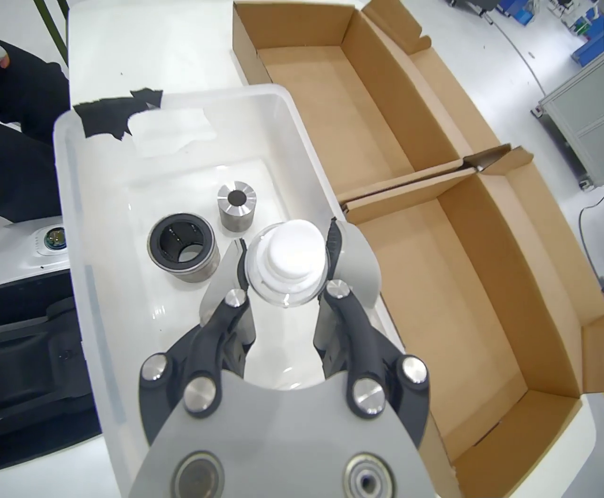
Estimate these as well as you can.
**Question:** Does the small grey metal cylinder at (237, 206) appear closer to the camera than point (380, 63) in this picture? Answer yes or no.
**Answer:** Yes

